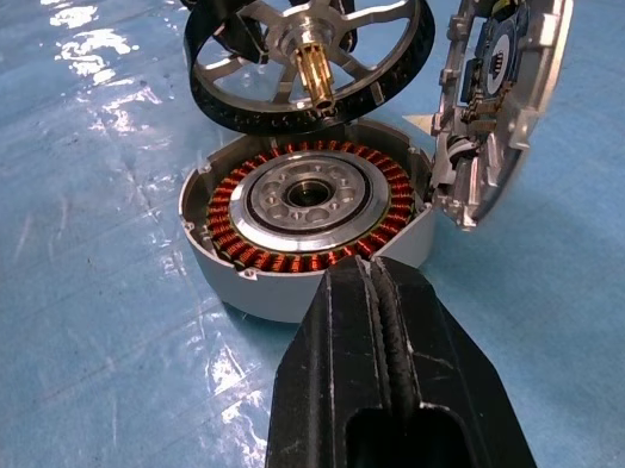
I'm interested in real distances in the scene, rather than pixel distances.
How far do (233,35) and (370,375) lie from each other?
5.26 inches

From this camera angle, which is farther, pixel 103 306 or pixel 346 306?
pixel 103 306

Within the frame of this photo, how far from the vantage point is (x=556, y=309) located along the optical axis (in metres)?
0.164

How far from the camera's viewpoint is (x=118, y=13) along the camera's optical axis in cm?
46.3

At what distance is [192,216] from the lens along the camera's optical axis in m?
0.180

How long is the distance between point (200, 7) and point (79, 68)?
295mm

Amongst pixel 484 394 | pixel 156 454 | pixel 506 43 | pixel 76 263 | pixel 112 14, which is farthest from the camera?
pixel 112 14

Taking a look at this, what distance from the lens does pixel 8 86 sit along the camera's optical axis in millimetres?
381

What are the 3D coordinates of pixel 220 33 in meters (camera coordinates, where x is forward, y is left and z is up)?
(0.159, 0.032, 0.068)

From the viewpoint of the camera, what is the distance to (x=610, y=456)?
0.130 meters

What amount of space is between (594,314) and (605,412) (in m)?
0.035

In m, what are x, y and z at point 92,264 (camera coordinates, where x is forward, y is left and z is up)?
(0.218, 0.102, -0.015)

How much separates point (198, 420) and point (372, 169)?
10.9 centimetres

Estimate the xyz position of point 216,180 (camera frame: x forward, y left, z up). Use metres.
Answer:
(0.194, 0.040, 0.022)

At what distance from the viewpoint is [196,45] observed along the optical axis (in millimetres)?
147

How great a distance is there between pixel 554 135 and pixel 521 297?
3.97 inches

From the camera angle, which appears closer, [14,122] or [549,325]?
[549,325]

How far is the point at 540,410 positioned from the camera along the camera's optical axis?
141 mm

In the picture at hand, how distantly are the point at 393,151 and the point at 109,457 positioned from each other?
15.2 centimetres

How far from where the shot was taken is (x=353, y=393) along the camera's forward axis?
0.061m

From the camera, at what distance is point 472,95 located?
0.453 ft

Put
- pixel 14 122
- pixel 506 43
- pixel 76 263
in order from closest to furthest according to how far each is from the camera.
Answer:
pixel 506 43 < pixel 76 263 < pixel 14 122

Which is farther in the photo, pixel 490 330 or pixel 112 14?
pixel 112 14
